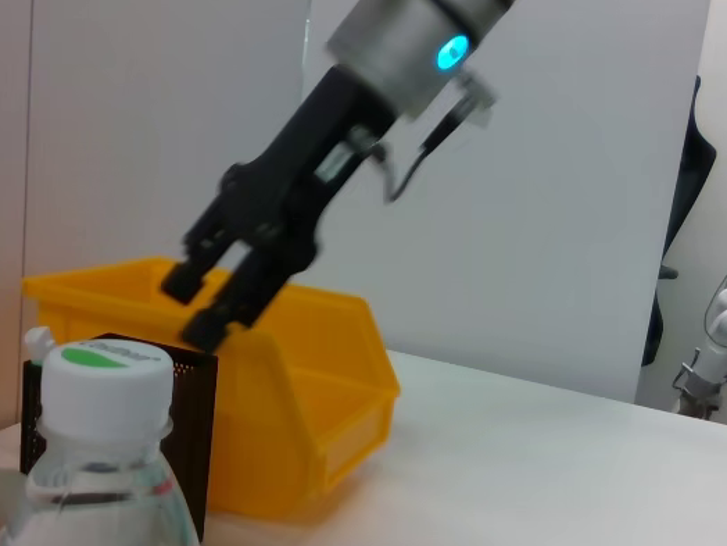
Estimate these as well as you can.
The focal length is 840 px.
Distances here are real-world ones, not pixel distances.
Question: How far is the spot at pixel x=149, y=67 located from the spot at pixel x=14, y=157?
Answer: In the real scene, the spot at pixel x=149, y=67 and the spot at pixel x=14, y=157 are separated by 15.7 cm, point to point.

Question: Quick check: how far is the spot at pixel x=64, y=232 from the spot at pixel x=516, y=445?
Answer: Measured point to point, the spot at pixel x=64, y=232 and the spot at pixel x=516, y=445 are 39.2 cm apart.

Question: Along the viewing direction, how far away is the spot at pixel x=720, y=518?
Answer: The camera's distance to the spot at pixel x=720, y=518 comes out to 60.0 cm.

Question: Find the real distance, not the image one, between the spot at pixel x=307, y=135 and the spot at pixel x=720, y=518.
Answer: Going straight from the spot at pixel x=307, y=135 to the spot at pixel x=720, y=518 covers 41.7 cm.

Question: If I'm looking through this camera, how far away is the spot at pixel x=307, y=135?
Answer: In camera coordinates, the spot at pixel x=307, y=135 has a depth of 39.0 cm.

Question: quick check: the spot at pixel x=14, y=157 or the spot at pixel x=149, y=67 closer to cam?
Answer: Of the spot at pixel x=14, y=157 and the spot at pixel x=149, y=67, the camera is closer to the spot at pixel x=14, y=157.

